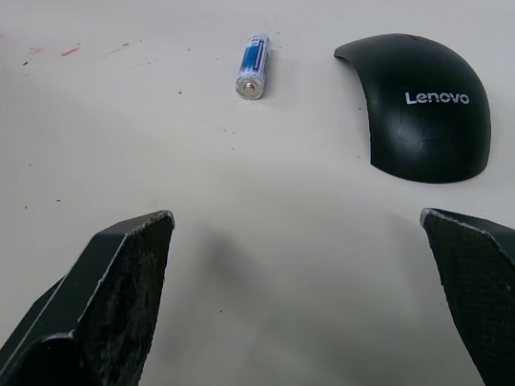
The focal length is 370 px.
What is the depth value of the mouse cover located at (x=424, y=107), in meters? 0.145 m
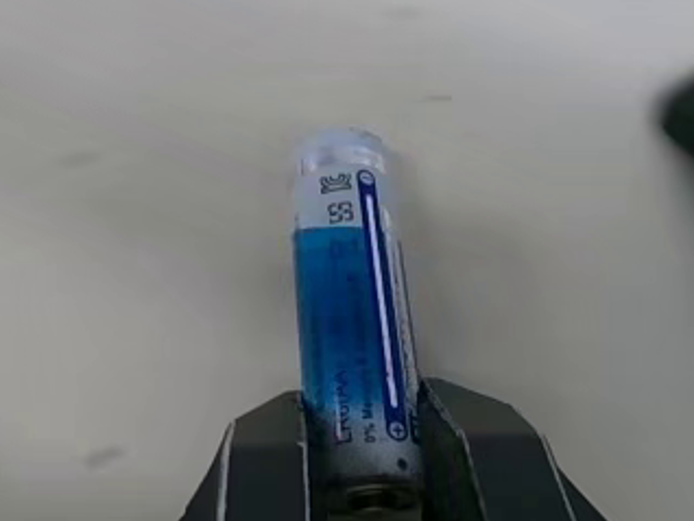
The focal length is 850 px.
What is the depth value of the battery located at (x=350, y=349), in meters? 0.097 m
